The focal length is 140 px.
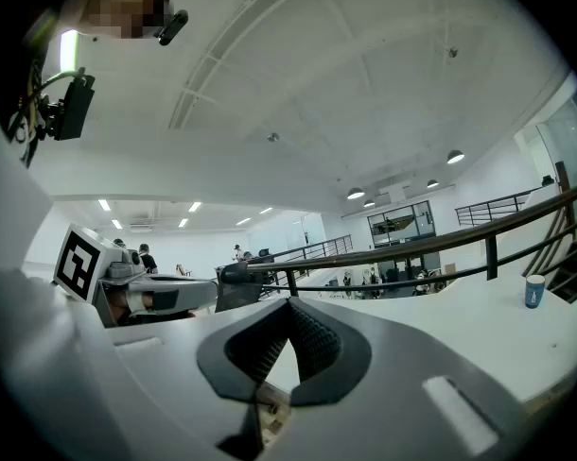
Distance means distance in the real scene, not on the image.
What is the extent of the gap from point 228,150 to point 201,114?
2.907 ft

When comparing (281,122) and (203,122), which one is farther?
(281,122)

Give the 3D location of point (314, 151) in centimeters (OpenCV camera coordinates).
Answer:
(71.3, -218.1, 361.2)

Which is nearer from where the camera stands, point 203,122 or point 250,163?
point 203,122

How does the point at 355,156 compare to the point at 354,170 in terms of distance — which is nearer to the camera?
the point at 355,156

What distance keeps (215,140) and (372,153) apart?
443.0 cm

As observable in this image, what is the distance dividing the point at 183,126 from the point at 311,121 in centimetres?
258.0

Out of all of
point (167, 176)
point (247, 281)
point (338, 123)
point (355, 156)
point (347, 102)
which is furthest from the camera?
point (355, 156)

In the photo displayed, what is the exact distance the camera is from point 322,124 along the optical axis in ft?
9.103

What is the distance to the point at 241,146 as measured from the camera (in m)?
2.819

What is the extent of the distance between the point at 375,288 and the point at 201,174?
2.960 metres

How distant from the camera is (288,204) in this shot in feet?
12.978

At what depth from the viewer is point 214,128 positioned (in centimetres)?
224.0

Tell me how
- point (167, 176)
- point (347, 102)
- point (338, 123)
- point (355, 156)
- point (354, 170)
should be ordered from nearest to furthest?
1. point (167, 176)
2. point (347, 102)
3. point (338, 123)
4. point (355, 156)
5. point (354, 170)

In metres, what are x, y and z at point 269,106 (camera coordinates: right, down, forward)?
(-0.357, -2.244, 2.087)

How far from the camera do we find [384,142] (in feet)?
10.986

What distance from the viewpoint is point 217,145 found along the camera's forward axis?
7.982ft

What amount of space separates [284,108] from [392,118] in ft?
8.942

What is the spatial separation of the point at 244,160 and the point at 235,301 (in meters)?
2.856

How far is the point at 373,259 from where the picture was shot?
2.597ft

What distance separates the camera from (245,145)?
2.875m

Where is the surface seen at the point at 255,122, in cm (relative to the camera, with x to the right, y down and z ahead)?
(-64.3, -211.6, 236.9)

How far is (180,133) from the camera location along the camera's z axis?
190.9 centimetres
